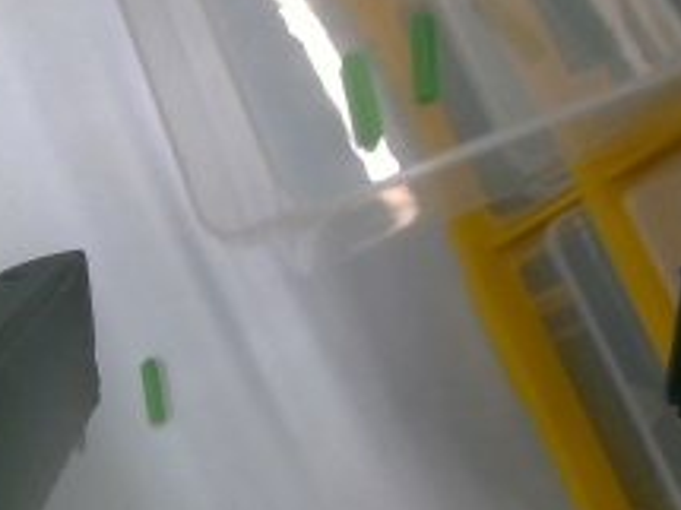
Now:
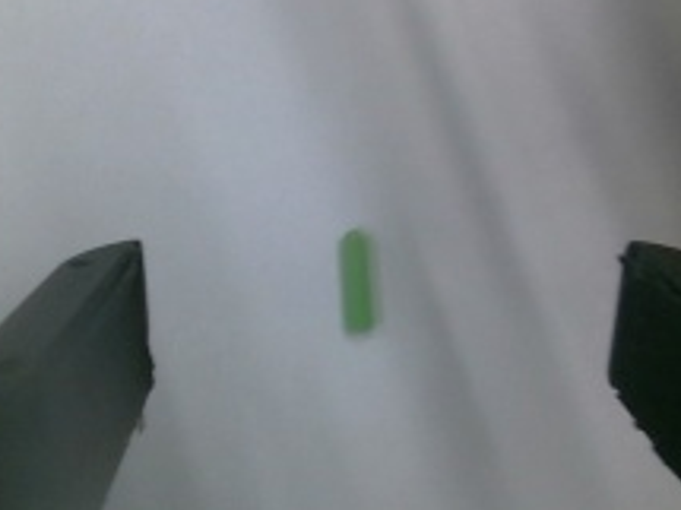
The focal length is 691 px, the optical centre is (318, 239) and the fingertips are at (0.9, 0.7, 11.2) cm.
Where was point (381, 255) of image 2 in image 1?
[170, 373]
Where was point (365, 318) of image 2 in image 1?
[160, 414]
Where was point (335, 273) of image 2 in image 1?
[139, 384]
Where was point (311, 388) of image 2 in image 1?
[131, 463]
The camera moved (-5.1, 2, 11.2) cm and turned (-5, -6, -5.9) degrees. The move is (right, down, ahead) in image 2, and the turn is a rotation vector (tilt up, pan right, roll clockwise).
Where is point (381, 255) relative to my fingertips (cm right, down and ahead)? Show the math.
Same point in image 1: (170, 373)
Lens distortion: small
Corrected for the turn = (170, 373) rotated by (5, 6, 5.9) degrees = (236, 298)
Shift in x = 236 - 381 = -145 px
Pixels from centre = 236 - 318 = -82 px
Depth = (focal length * move right - pixels from centre * move ahead) / shift = (691 * (-5.1) - (-82) * 11.2) / (-145) = (-3524.1 - (-918.4)) / (-145) = -2605.7 / (-145) = 18.0 cm
Right of the camera = (x - centre x) * depth / focal length = (381 - 318) * 18.0 / 691 = 1.6 cm
Down from the camera = (y - centre y) * depth / focal length = (255 - 239) * 18.0 / 691 = 0.4 cm
From the fingertips = (right, down, depth) - fingertips = (1.6, 0.4, 18.0) - (0.9, 0.7, 11.2) = (0.7, -0.3, 6.8) cm
If I closed now, would that point be between the fingertips? no
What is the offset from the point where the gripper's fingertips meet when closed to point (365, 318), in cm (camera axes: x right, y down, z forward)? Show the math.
Same point in image 1: (160, 414)
Lens distortion: small
Corrected for the turn = (160, 414) rotated by (5, 6, 5.9) degrees = (223, 336)
Shift in x = 223 - 365 = -142 px
Pixels from centre = 223 - 318 = -95 px
Depth = (focal length * move right - pixels from centre * move ahead) / shift = (691 * (-5.1) - (-95) * 11.2) / (-142) = (-3524.1 - (-1064)) / (-142) = -2460.1 / (-142) = 17.3 cm
Right of the camera = (x - centre x) * depth / focal length = (365 - 318) * 17.3 / 691 = 1.2 cm
Down from the camera = (y - centre y) * depth / focal length = (318 - 239) * 17.3 / 691 = 2.0 cm
From the fingertips = (right, down, depth) - fingertips = (1.2, 2.0, 17.3) - (0.9, 0.7, 11.2) = (0.3, 1.3, 6.1) cm
If I closed now, would that point be between the fingertips? no
